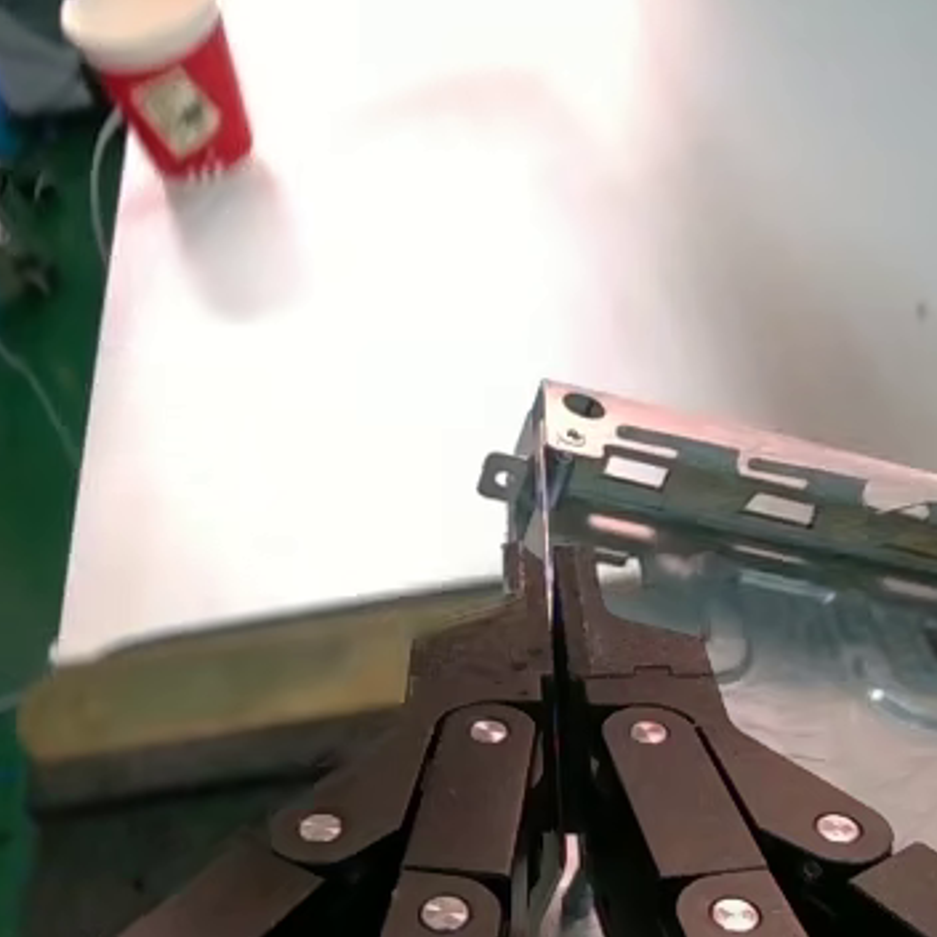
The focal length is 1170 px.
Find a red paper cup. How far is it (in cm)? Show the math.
Location: (145, 33)
Edge pixels: (103, 81), (231, 54)
Size in the image = sqrt((231 - 103)^2 + (81 - 54)^2) = 131 px
Physical size: about 6.9 cm
Depth = focal length * physical size / size in the image = 1170 * 6.9 / 131 = 61.6 cm
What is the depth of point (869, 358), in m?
0.526
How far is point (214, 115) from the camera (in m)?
0.644
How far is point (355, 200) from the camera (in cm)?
65.5
